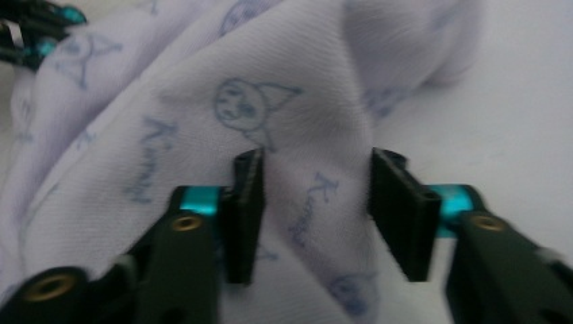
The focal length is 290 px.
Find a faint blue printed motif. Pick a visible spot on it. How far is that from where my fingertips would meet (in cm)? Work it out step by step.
Where the fingertips would meet: pixel (309, 178), depth ≈ 11.2 cm
Faint blue printed motif: pixel (247, 100), depth ≈ 9.4 cm
Ahead = object depth - fingertip depth = 9.4 - 11.2 = -1.8 cm
Right of the fingertips ≈ -2.1 cm
Down from the fingertips ≈ -2.6 cm
Straight-line distance = √(ahead² + right² + down²) = √((-1.8)² + (-2.1)² + (-2.6)²) = 3.8 cm
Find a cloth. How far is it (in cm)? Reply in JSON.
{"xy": [188, 83], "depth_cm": 9.4}
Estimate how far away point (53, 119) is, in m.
0.126
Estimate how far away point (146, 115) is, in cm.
9.5
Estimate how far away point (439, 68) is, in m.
0.141
